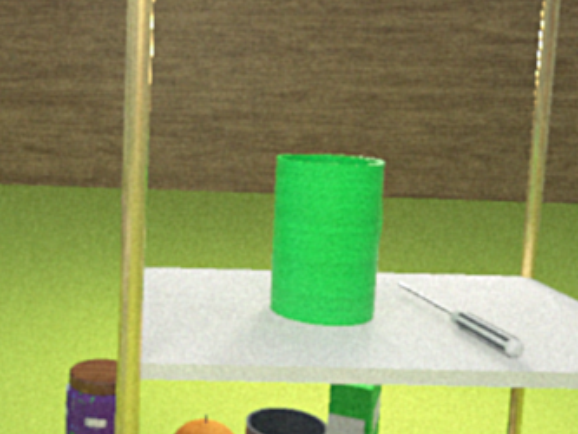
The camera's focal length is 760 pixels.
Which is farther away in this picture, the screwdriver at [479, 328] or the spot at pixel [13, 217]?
The farther one is the spot at pixel [13, 217].

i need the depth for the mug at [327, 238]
About 51.8 centimeters.

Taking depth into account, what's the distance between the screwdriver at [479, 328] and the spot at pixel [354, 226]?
Roughly 9.8 centimeters.

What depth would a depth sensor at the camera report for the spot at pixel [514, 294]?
About 65.4 centimeters.

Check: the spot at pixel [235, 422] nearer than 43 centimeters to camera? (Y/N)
N.

